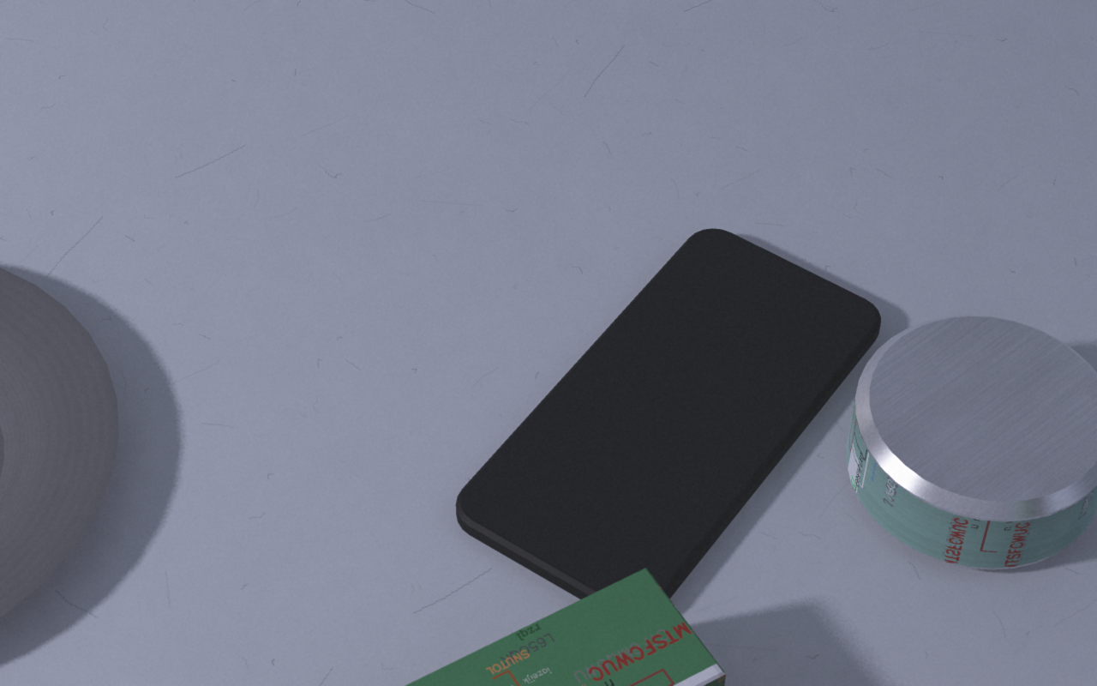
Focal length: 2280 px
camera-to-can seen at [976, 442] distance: 28.6 inches.
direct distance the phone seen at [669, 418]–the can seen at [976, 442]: 4.1 inches.
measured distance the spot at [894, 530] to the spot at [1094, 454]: 2.7 inches.
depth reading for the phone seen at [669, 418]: 30.1 inches.
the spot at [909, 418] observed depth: 28.8 inches.
